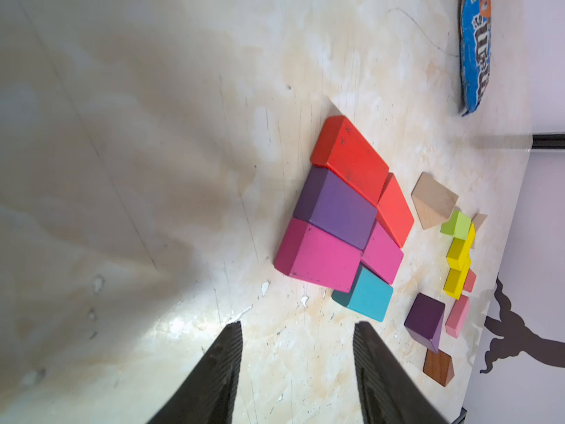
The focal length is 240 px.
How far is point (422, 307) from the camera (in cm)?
27.2
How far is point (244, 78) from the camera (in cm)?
10.6
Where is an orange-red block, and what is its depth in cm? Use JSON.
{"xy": [343, 152], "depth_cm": 13.5}
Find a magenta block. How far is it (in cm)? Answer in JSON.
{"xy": [314, 258], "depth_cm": 13.3}
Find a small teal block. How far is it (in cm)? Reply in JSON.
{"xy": [368, 298], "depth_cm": 17.9}
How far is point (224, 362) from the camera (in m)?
0.077
